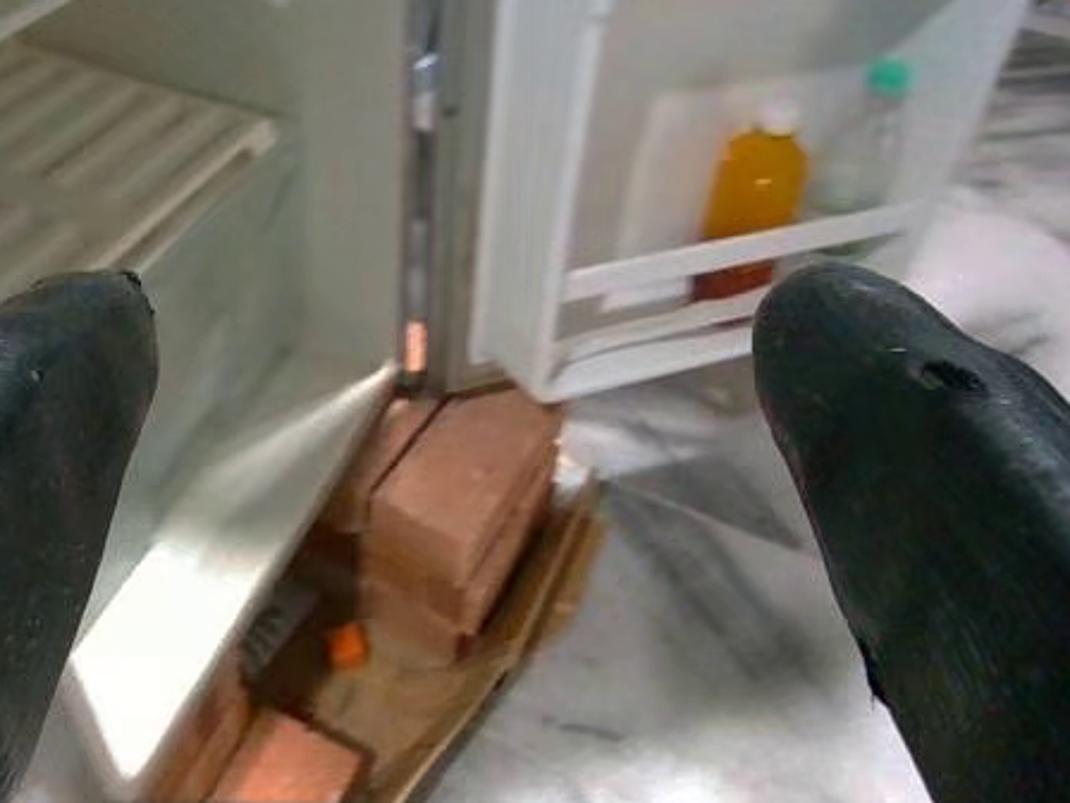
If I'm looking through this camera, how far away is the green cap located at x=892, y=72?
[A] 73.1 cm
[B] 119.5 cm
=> A
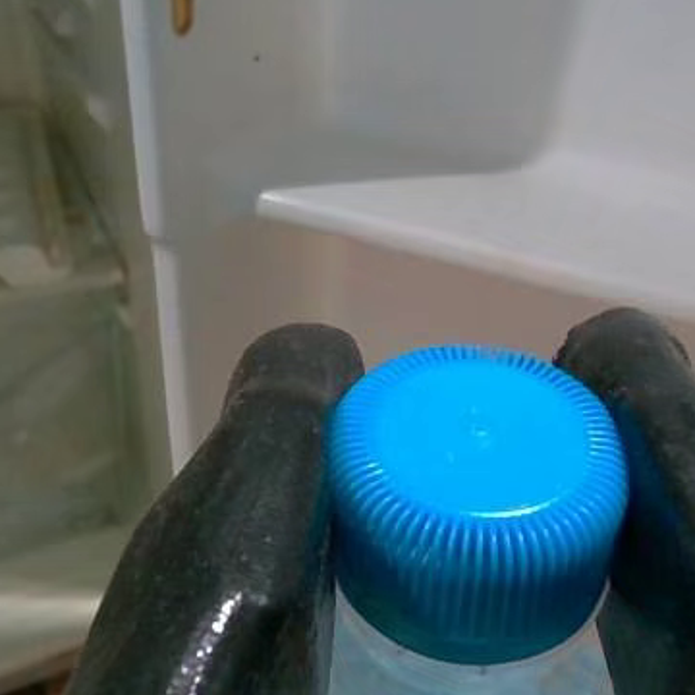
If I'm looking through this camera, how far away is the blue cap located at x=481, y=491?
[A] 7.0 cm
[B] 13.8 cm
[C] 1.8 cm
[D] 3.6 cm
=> A
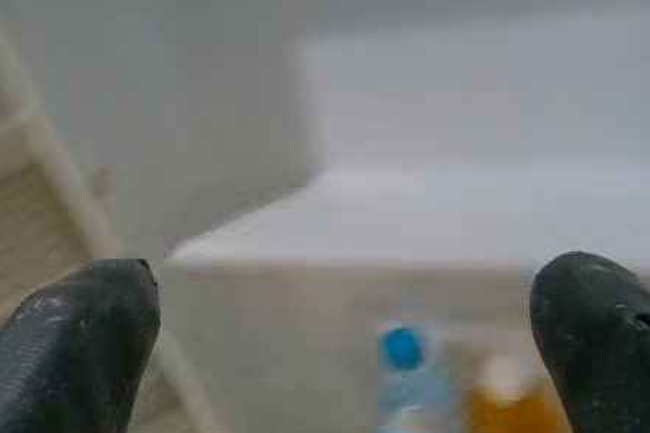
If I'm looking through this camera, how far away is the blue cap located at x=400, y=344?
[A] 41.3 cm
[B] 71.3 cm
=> A
